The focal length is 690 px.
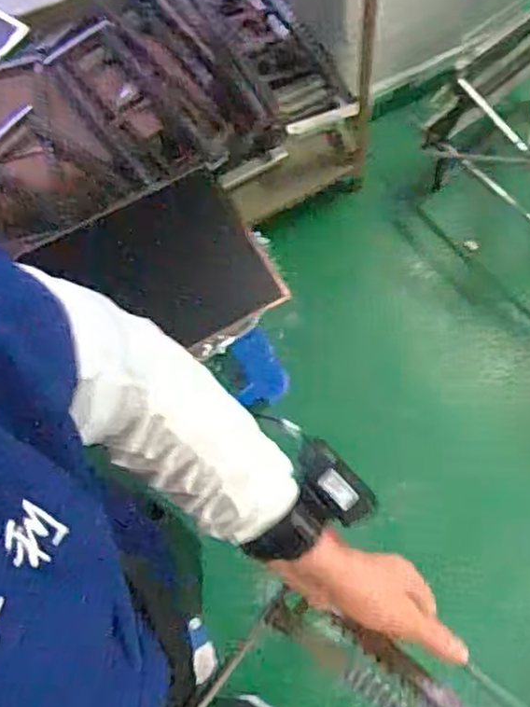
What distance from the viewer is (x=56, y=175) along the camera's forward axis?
1730 millimetres

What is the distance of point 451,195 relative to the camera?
1.523m

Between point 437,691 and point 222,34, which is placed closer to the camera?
point 437,691

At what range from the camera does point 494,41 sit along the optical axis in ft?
4.731

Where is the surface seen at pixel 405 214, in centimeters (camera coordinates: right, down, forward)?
(34.1, -33.8, 163.1)

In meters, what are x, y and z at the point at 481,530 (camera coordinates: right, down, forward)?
(0.467, 0.377, 1.446)

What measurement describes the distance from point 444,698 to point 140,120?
1.443 metres

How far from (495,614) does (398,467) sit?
0.363 meters

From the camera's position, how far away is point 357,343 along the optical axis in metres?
1.688

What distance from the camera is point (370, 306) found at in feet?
5.516

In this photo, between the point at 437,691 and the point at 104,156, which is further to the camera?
the point at 104,156

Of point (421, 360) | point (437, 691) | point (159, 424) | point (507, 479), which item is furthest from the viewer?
point (421, 360)

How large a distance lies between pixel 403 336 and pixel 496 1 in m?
0.762

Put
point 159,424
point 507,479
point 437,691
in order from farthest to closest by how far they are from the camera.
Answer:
1. point 507,479
2. point 437,691
3. point 159,424

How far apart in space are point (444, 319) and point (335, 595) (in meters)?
1.158

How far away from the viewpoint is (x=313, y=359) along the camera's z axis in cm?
171.8

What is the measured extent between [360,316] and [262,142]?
1.570 ft

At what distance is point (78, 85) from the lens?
5.395ft

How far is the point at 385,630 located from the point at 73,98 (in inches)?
60.18

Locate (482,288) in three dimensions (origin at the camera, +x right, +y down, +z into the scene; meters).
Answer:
(0.509, -0.152, 1.563)

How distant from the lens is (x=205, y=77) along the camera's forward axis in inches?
63.94

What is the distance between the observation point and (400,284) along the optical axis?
165.4 cm
